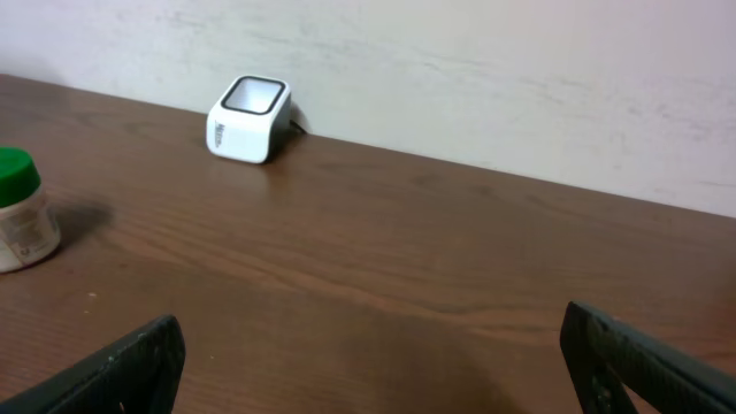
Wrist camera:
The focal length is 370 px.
The approach depth from the fingertips to the white printed bottle @ (29, 230) is about eighteen centimetres.
The lateral move that lines the hand up with the white printed bottle @ (29, 230) is twenty-six centimetres to the left.
